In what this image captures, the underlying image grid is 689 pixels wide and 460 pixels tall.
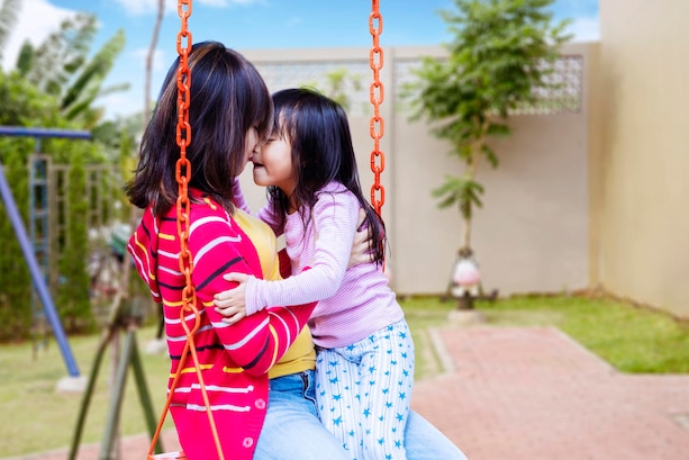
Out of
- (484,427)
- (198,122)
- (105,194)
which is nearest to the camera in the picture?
(198,122)

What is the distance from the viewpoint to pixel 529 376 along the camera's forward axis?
18.7 feet

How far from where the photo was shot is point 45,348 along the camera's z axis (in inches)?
288

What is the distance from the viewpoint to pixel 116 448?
323 centimetres

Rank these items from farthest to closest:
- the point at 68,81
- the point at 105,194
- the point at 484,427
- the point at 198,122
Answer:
the point at 68,81 > the point at 105,194 > the point at 484,427 > the point at 198,122

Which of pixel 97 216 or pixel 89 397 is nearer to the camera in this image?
pixel 89 397

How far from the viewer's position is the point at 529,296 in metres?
9.55

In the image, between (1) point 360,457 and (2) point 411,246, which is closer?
(1) point 360,457

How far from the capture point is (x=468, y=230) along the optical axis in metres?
8.85

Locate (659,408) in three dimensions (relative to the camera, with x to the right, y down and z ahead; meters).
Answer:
(1.69, 0.96, 4.72)

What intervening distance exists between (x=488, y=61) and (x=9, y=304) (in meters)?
4.97

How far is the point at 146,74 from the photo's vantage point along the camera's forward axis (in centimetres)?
358

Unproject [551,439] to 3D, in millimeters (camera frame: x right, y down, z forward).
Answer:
(1003, 1014, 4261)

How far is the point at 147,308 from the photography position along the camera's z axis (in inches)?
335

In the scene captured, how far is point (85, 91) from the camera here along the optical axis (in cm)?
1278

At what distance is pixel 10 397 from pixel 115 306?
2.97 meters

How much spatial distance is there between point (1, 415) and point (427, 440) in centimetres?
434

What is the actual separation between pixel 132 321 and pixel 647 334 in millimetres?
4990

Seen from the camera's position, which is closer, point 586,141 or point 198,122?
point 198,122

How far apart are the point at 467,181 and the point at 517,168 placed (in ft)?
3.53

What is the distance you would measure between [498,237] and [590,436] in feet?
17.4

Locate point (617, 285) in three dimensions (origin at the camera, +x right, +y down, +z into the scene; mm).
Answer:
(2830, 571, 9110)

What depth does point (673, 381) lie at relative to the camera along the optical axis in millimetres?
5313
